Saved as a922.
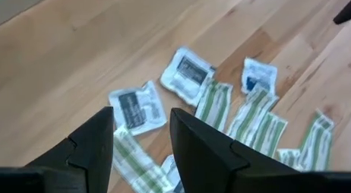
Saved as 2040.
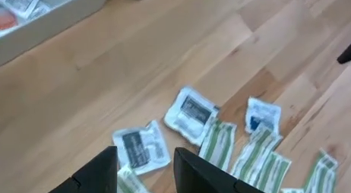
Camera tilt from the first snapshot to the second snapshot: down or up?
up
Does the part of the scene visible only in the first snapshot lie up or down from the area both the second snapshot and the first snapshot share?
down
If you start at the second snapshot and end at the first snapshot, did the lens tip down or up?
down
